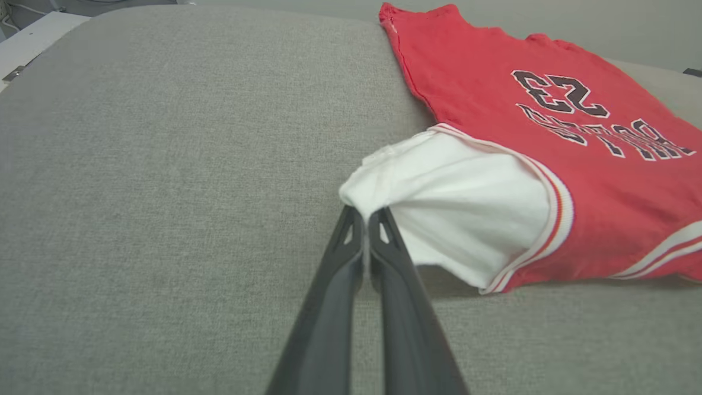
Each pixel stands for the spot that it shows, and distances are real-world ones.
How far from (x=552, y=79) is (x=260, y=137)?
335 millimetres

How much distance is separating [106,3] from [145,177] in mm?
1275

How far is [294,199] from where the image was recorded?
0.645 feet

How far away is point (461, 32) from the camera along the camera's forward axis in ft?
1.194

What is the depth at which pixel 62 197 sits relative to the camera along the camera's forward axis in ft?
0.595

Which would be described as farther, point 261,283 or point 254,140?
point 254,140

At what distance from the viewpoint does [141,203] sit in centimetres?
18.5

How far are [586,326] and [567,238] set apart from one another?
0.080 meters

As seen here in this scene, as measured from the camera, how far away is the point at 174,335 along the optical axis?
15.1 cm

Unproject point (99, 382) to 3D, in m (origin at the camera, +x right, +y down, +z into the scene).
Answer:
(-0.122, 0.090, 0.137)

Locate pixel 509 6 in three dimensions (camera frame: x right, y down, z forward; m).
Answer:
(0.311, -0.376, 0.538)

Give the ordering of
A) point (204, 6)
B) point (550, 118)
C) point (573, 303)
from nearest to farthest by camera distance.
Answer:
point (573, 303) → point (550, 118) → point (204, 6)

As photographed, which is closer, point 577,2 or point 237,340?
point 237,340

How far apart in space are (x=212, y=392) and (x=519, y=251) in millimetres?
169

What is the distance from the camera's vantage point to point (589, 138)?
9.70 inches

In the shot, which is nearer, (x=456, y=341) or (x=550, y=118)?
(x=456, y=341)

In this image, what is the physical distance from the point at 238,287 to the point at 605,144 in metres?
0.316

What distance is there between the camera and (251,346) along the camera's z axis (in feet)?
0.505

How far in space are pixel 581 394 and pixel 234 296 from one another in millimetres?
209

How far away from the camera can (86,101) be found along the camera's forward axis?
228mm

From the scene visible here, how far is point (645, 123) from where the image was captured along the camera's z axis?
28.6 centimetres

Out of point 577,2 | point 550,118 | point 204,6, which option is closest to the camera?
point 550,118

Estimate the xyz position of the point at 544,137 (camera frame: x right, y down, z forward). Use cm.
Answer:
(16.2, -5.0, 23.4)
